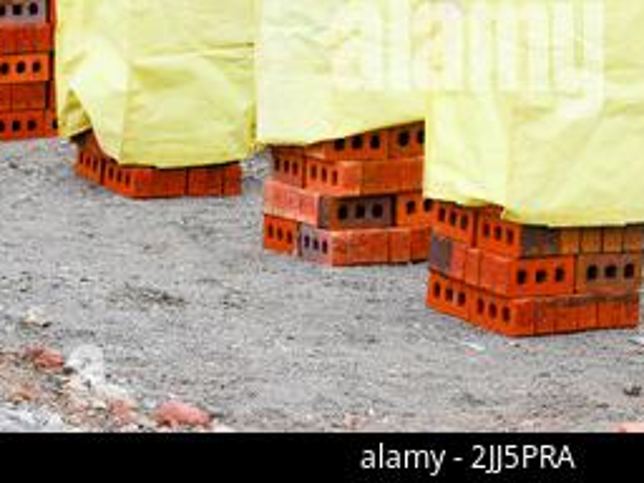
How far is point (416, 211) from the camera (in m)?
11.414
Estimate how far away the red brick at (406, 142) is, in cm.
1132.0
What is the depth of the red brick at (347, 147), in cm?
1124.2
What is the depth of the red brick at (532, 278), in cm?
1019.5
